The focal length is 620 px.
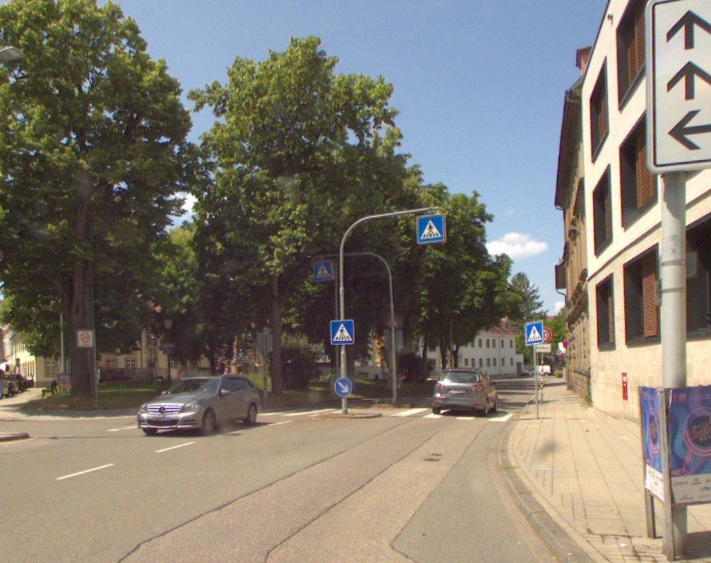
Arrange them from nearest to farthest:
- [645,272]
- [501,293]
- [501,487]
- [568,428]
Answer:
1. [501,487]
2. [568,428]
3. [645,272]
4. [501,293]

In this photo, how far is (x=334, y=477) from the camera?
27.9 ft

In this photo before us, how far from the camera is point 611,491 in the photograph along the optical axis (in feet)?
23.6

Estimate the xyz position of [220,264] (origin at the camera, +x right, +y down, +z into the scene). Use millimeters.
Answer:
(-6605, -800, 29419)

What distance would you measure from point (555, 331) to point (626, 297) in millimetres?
7778

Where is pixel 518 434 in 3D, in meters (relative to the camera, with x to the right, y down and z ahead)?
(3.45, 3.31, 13.82)

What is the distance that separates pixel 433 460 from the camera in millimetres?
10481

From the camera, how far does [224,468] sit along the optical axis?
898cm

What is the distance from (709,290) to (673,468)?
880cm

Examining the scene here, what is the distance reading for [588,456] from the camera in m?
9.98

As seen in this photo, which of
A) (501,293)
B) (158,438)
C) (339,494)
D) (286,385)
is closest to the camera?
(339,494)

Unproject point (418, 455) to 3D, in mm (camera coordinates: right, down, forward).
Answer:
(1073, 3080, 11014)

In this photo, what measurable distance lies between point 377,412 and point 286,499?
13.2 m

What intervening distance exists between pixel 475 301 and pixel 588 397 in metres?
30.4

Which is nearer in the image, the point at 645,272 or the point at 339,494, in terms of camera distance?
the point at 339,494

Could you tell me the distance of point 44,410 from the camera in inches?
828

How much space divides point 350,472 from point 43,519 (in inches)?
178

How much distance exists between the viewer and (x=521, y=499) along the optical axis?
6970 mm

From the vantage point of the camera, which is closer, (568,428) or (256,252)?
(568,428)

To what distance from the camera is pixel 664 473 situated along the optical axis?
484 centimetres

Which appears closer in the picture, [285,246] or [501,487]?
[501,487]

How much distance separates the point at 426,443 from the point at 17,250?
1683cm

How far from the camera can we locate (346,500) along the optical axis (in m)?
7.09
